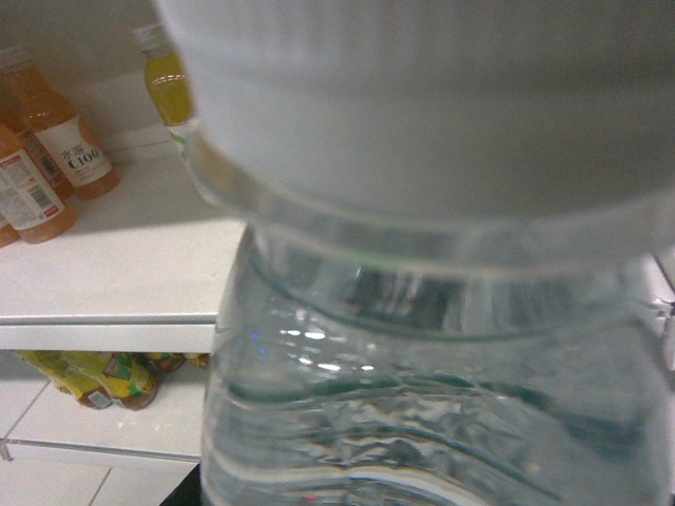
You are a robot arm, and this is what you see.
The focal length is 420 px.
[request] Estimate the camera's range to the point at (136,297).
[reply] ~38.9 cm
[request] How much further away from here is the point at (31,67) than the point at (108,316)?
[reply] ~14.0 cm
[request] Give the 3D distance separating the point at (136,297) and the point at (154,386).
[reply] ~35.0 cm
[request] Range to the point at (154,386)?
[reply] ~67.5 cm
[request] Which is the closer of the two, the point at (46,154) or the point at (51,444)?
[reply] the point at (46,154)
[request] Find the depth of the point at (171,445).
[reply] ~60.7 cm
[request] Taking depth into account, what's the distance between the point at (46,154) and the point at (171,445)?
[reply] ~44.0 cm
